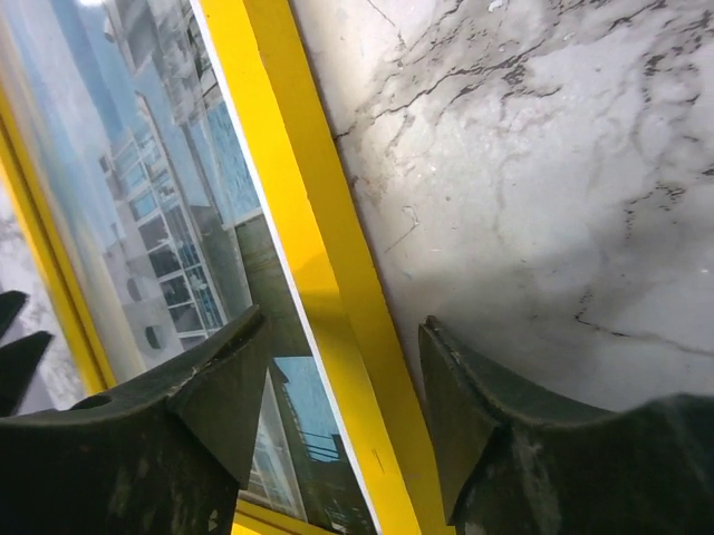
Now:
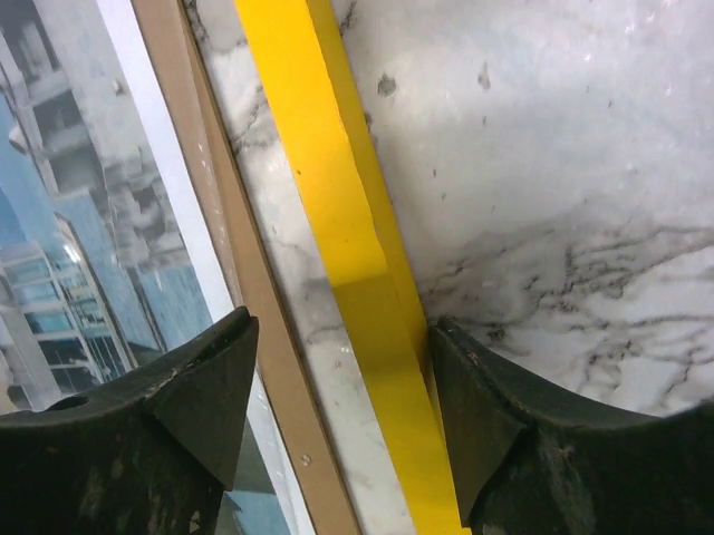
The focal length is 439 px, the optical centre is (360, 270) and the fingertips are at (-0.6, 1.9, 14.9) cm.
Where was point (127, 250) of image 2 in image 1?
[180, 105]
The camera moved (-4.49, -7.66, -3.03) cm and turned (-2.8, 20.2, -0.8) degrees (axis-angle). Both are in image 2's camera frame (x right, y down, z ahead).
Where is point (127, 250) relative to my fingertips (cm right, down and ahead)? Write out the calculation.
In image 1: (180, 105)
Lens distortion: small
Corrected for the turn = (180, 105) rotated by (2.8, -20.2, 0.8) degrees = (-47, 29)
Disparity in y = 29 - 250 = -221 px
Pixels from centre = 29 - 270 = -241 px
Depth = (focal length * move down - pixels from centre * move ahead) / disparity = (439 * (-7.66) - (-241) * (-3.03)) / (-221) = (-3362.74 - 730.23) / (-221) = -4092.97 / (-221) = 18.5 cm
Right of the camera = (x - centre x) * depth / focal length = (127 - 360) * 18.5 / 439 = -9.8 cm
Down from the camera = (y - centre y) * depth / focal length = (250 - 270) * 18.5 / 439 = -0.8 cm
Offset = (right, down, depth) - fingertips = (-9.8, -0.8, 18.5) - (-0.6, 1.9, 14.9) = (-9.2, -2.7, 3.6) cm
Between the fingers? no
